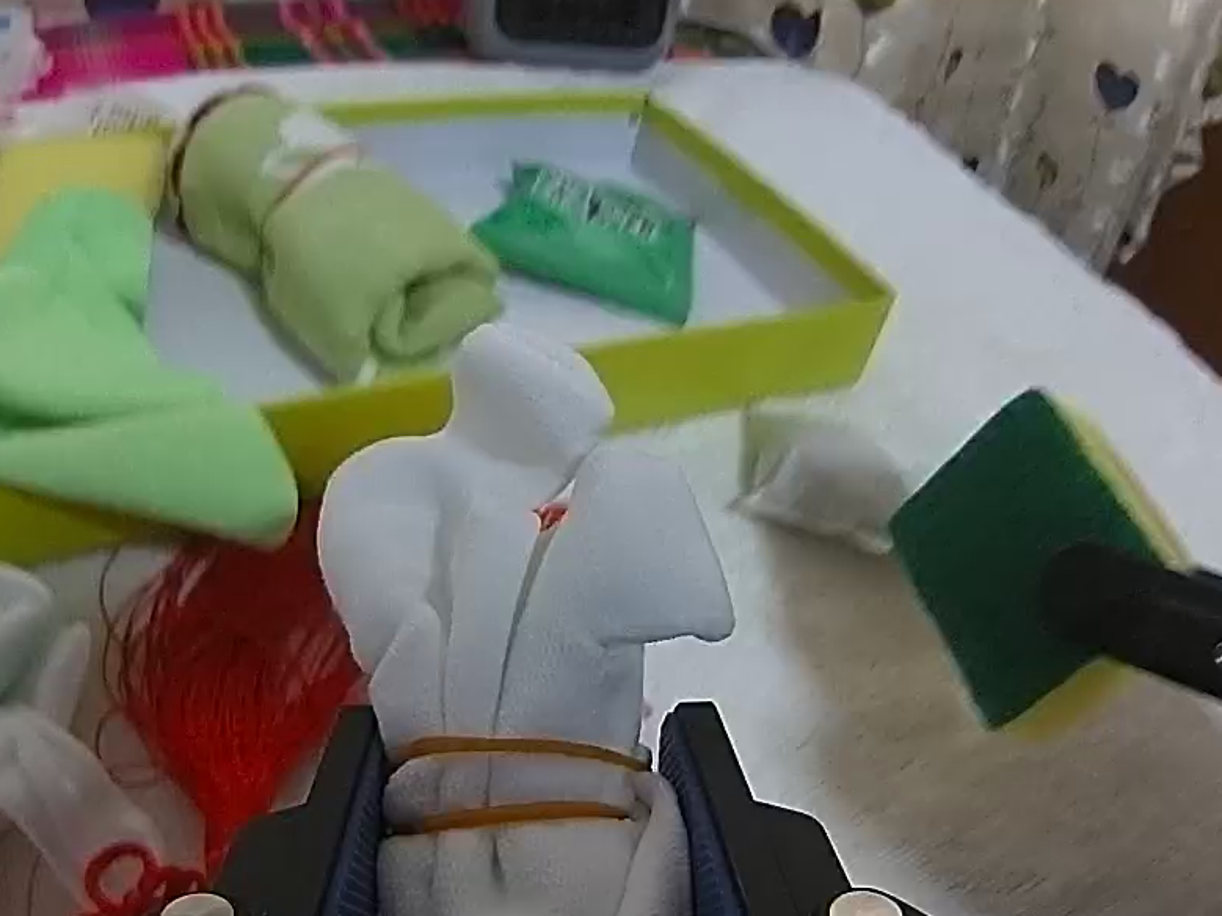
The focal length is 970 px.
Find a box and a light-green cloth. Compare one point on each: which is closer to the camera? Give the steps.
Box: pixel (799, 341), depth ≈ 26.6 cm
Light-green cloth: pixel (370, 276), depth ≈ 23.1 cm
Depths: 23.1 < 26.6
Answer: light-green cloth
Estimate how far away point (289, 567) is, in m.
0.212
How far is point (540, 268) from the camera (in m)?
0.296
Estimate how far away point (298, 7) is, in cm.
53.4
